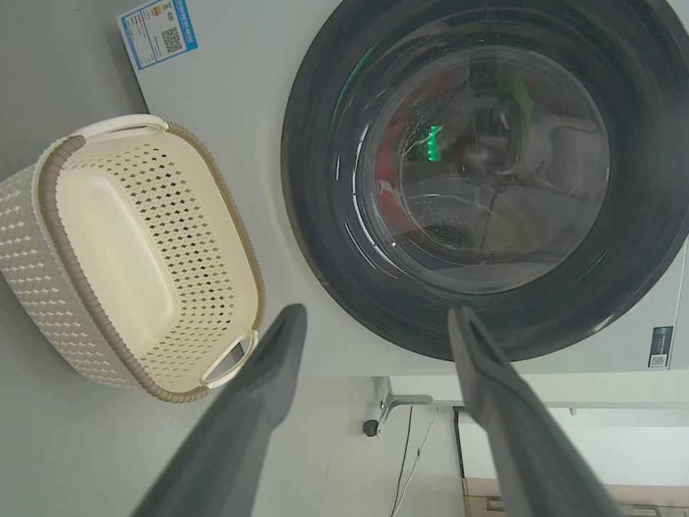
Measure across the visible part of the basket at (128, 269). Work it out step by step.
Physical size ~ 23.0 cm
Edges: (37, 325), (233, 206)
Size in the image = sqrt((233 - 37)**2 + (325 - 206)**2) = 229 px
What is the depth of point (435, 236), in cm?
48.0
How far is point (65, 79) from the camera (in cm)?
38.7
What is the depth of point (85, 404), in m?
0.398
